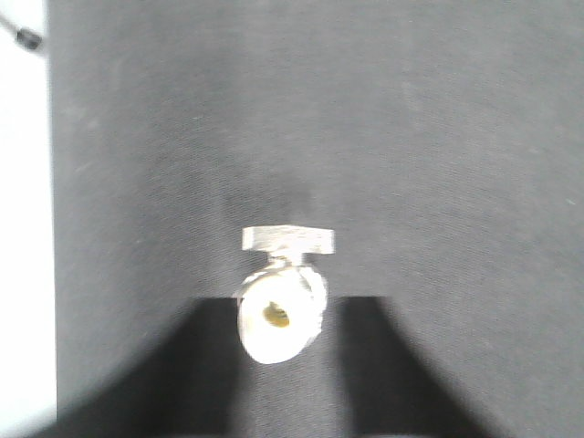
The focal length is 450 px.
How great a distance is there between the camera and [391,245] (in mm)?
259

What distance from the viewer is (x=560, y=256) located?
245 mm

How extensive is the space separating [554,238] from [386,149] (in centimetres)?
10.1

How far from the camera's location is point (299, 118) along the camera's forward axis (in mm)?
269

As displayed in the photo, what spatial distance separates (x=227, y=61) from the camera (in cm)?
28.0

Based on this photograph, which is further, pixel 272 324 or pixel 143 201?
pixel 143 201

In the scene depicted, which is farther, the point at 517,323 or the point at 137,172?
the point at 137,172

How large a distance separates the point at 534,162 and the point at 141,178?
230 millimetres

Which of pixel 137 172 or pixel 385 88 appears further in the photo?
pixel 137 172

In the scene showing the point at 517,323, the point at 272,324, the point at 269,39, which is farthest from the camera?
the point at 269,39

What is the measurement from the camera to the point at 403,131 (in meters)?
0.257

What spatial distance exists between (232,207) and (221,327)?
0.591ft

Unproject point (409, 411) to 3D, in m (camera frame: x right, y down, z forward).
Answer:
(0.019, 0.032, 0.069)

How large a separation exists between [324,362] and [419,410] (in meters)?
0.202

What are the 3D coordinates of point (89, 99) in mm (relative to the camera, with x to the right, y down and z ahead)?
(-125, -65, 297)

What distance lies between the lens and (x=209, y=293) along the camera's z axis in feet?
0.915

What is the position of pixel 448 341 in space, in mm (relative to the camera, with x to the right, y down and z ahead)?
(93, 80, 254)

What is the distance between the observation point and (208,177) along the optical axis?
0.279 metres

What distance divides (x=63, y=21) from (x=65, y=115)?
6.2 centimetres

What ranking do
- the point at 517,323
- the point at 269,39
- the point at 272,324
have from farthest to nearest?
the point at 269,39
the point at 517,323
the point at 272,324

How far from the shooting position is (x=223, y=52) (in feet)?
0.923

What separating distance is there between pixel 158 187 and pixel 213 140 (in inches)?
1.84

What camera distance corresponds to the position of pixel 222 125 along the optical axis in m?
0.278
